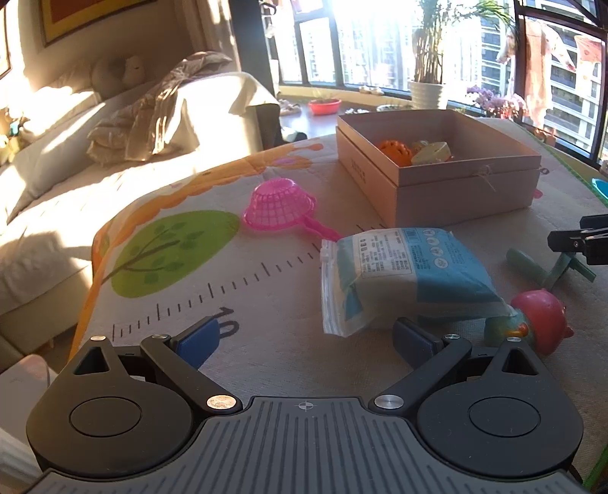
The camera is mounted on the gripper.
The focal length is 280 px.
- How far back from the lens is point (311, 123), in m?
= 2.440
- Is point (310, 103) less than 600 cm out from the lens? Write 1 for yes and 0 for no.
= 1
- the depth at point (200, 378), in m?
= 0.070
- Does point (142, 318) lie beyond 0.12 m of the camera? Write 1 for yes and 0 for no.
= 1
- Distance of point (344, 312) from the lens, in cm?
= 16.0
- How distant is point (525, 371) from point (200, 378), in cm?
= 10.0
